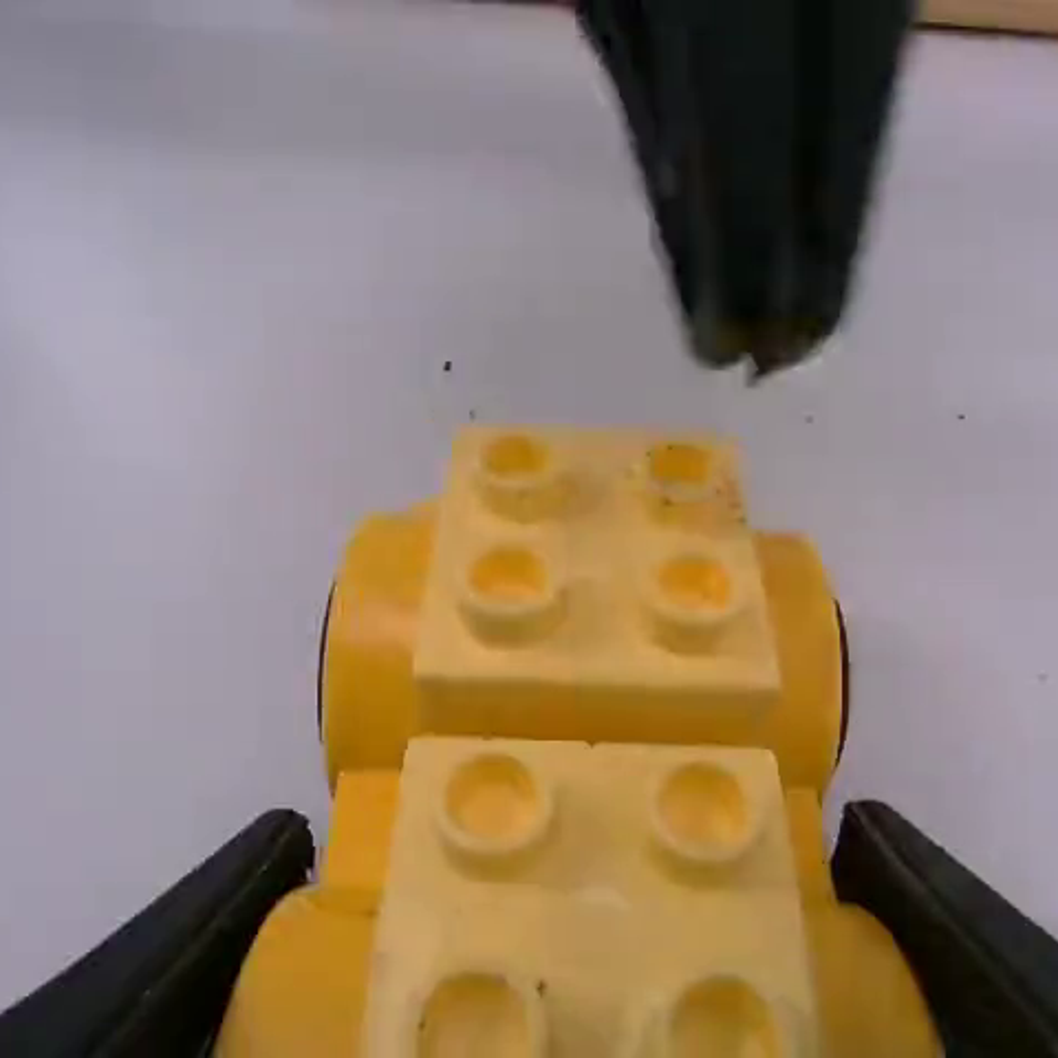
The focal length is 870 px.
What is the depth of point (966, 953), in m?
0.064
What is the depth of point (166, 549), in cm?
13.5
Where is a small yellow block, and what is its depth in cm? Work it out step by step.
Pixel: (591, 898)
Endpoints: (384, 898), (799, 898)
Size in pixels = 799 - 384 = 415 px
Real size: about 3.1 cm
Distance = focal length * real size / size in pixels = 870 * 3.1 / 415 = 6.5 cm
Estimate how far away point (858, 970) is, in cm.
6.9
